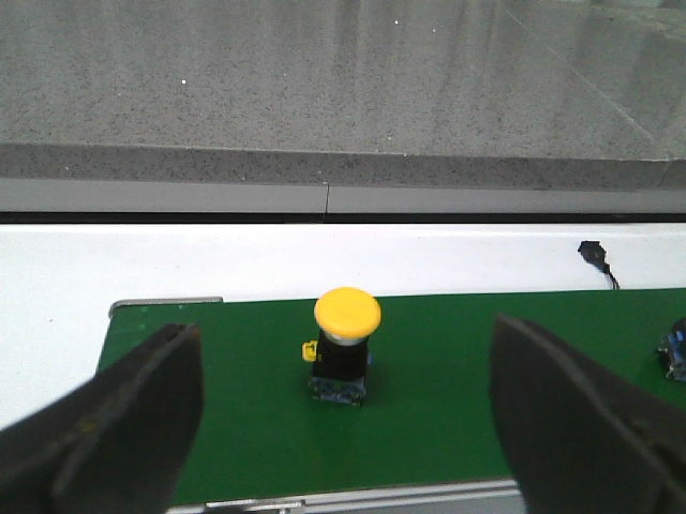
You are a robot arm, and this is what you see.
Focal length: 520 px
Edge to edge, the yellow button at [348, 313] spans 3.9 centimetres.
